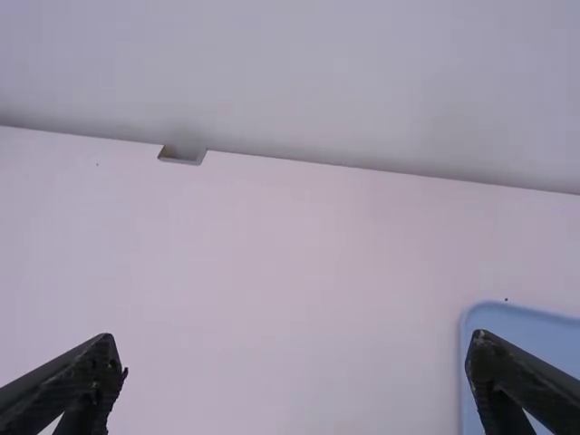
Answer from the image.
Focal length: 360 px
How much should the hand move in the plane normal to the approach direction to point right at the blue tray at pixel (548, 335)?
24.6 cm to the right; 17.3 cm down
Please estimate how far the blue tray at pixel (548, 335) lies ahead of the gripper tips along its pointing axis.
18.7 cm
